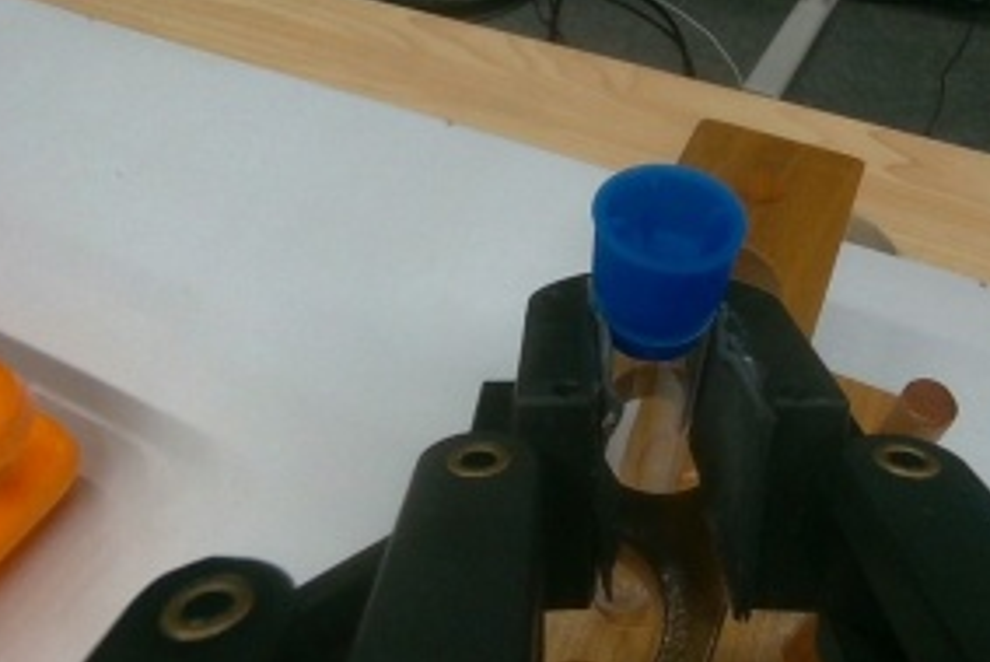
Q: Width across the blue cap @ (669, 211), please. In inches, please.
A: 0.5 inches
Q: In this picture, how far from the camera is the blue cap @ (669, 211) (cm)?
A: 7.3 centimetres
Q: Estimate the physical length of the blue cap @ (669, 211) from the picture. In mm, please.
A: 20 millimetres
